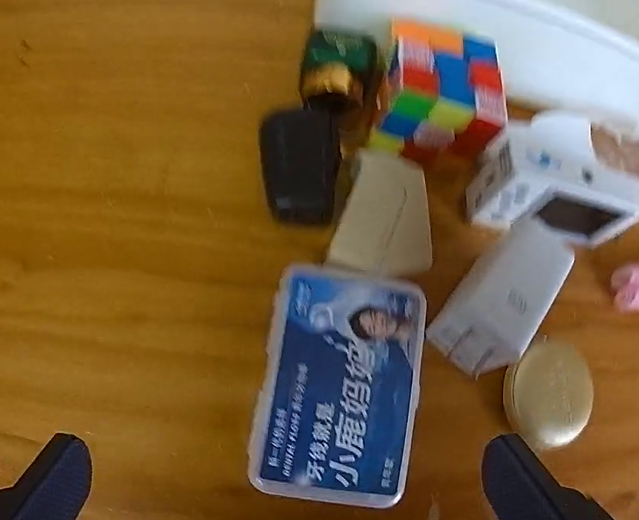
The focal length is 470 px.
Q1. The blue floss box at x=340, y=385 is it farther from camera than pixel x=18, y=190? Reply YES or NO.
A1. NO

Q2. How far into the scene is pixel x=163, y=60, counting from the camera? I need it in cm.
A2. 25.1 cm

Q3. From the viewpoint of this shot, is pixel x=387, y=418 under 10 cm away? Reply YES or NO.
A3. NO

